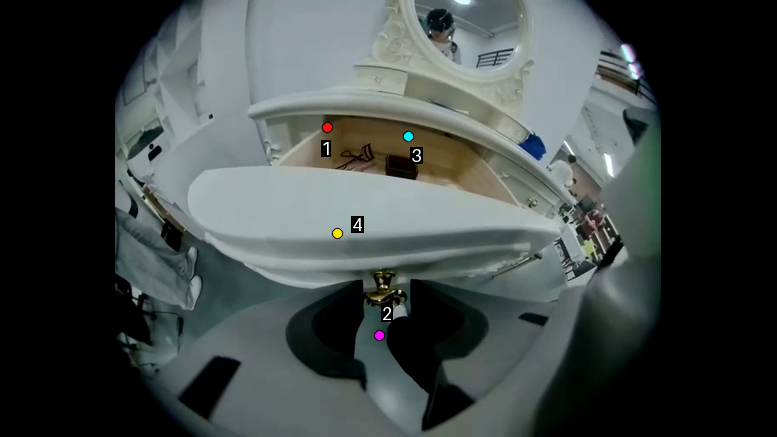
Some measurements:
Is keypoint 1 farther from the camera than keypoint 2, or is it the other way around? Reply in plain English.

It's keypoint 2.

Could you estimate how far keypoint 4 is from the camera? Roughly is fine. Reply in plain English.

About 53 mm.

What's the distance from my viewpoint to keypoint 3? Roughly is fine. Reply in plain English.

The depth is 238 mm.

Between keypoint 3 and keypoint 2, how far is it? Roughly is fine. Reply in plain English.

About 865 mm apart.

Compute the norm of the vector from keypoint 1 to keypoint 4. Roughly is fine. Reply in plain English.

Approximately 214 mm.

